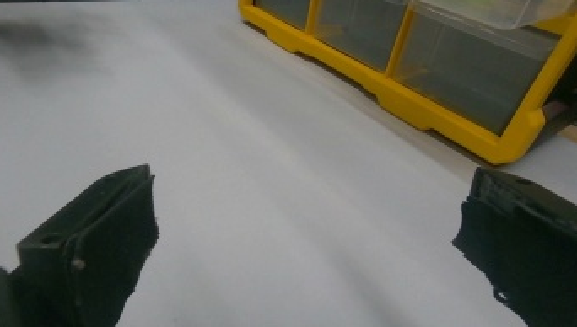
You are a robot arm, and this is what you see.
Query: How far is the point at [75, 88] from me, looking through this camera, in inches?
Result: 12.4 in.
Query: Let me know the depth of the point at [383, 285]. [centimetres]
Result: 20.0 cm.
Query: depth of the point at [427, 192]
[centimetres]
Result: 27.1 cm.
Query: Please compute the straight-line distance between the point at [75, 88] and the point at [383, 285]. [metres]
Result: 0.297 m.
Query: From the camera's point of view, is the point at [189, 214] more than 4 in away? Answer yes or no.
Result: Yes.
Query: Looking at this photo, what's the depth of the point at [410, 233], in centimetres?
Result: 23.6 cm.
